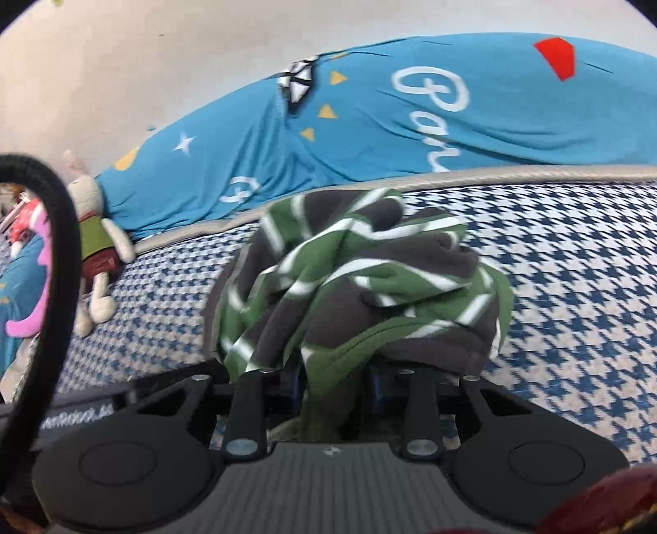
If I'm looking through this camera, how far away is the plush toy at (97, 255)? A rough figure will do.
435 mm

hey which is further back, point (125, 106) or point (223, 401)
Point (125, 106)

what depth is point (316, 90) at
A rough figure will do.
319 mm

What distance is point (430, 423) from the camera at? A rough figure will do.
65 mm

what depth is point (525, 310) at
A rough figure will do.
192 mm

Please compute the straight-line distance between the plush toy at (97, 255) and point (587, 337). A rough figure will do.
672 mm

Estimate depth: point (290, 327). A rough figure will do.
133 mm

From the camera, how far is point (587, 337)? A rough figure will do.
157 mm

